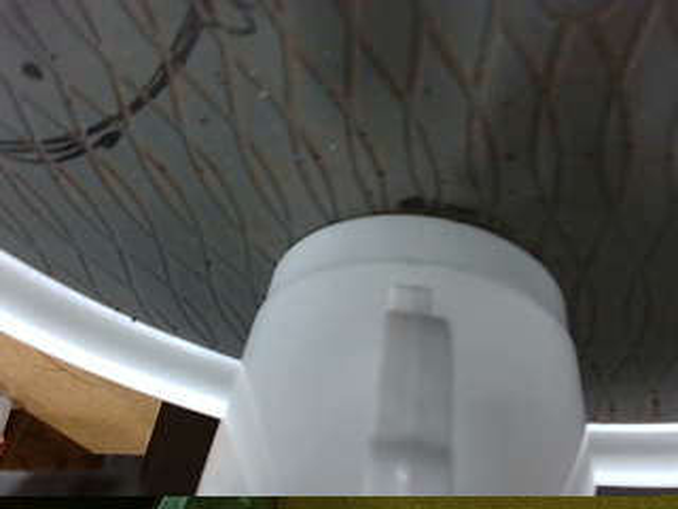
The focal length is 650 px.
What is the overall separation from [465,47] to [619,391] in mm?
102

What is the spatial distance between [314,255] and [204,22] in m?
0.047

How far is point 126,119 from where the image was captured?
0.111m

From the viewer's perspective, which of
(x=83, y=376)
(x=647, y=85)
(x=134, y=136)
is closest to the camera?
(x=647, y=85)

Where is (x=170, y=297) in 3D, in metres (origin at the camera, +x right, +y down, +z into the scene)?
(-0.043, 0.011, 0.154)

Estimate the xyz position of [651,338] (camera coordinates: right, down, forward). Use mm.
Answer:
(64, 18, 138)

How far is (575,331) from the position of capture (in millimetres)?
140

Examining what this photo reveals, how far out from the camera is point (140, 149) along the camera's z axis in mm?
117

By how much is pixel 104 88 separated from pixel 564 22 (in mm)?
71

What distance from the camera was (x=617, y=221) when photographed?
11.3 centimetres

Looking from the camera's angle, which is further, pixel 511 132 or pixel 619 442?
pixel 619 442

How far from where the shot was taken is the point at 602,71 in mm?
91

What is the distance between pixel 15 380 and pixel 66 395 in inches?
2.11

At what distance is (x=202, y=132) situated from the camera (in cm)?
11.1

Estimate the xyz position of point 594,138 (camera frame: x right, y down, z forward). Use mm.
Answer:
(37, -18, 100)

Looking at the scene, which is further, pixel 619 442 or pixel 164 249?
pixel 619 442

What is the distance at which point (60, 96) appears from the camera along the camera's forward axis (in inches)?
4.30

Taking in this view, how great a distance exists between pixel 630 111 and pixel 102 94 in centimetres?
8.3

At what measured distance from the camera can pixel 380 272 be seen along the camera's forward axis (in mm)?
114

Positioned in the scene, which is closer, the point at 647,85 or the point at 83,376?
the point at 647,85

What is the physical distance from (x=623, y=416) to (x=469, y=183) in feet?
0.295

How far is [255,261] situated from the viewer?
138mm

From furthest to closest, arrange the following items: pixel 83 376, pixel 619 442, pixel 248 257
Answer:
pixel 83 376 → pixel 619 442 → pixel 248 257
